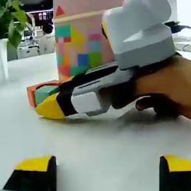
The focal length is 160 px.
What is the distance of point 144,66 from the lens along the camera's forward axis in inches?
6.06

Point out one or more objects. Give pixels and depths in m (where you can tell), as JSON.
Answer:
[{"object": "bucket", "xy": [96, 26], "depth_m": 0.226}, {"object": "green cube", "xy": [45, 93]}]

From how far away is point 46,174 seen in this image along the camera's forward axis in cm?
8.4

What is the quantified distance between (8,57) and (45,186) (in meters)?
2.812

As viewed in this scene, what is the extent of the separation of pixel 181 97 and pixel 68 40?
0.628ft

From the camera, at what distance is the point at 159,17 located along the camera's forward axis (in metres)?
0.129

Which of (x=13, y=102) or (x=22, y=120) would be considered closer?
(x=22, y=120)

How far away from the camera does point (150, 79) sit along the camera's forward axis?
155 mm

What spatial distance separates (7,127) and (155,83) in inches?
7.50

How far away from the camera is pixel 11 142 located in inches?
6.23

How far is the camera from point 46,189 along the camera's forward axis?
7.2 cm

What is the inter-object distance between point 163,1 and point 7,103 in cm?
29.5

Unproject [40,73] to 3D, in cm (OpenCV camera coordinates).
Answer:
(-17.1, -6.6, 47.3)

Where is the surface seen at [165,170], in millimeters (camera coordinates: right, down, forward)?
(47, 51, 91)

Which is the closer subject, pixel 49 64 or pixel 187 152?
pixel 187 152

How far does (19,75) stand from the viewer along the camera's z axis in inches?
18.66

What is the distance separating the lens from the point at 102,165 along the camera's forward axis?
12.7 cm
